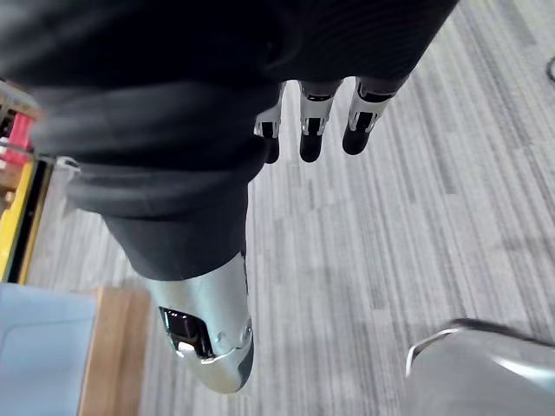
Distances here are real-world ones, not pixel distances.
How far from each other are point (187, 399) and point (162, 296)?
0.995 m

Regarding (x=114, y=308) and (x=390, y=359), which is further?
(x=114, y=308)

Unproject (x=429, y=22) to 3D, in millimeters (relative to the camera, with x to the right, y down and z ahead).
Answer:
(40, -49, 66)

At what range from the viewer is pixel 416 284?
55.3 cm

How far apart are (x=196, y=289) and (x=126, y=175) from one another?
0.105 feet

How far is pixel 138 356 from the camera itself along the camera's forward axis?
39.52 inches

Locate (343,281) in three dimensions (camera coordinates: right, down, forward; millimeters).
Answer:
(179, 157, 649)

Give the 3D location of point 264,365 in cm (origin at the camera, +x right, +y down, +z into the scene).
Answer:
(-1.9, 40.1, 71.5)

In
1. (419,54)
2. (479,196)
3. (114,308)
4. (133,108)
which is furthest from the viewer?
(114,308)

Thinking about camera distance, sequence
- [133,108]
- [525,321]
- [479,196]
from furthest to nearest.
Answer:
1. [479,196]
2. [525,321]
3. [133,108]

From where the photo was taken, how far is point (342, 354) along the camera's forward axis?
60.3 cm

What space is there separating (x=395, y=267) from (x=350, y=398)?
0.980 ft

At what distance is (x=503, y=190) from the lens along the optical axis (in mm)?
517

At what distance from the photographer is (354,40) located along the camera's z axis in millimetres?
58

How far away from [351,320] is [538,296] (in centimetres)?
33.5

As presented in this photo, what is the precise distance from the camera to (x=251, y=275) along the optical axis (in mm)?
834

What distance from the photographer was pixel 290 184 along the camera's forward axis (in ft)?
2.765

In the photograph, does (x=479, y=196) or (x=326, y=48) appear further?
(x=479, y=196)

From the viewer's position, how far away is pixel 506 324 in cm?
46.1

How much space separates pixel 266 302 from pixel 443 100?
69.2 centimetres

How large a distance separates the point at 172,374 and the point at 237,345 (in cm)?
105.2

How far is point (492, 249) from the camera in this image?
1.640ft

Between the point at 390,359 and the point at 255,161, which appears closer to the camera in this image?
the point at 255,161
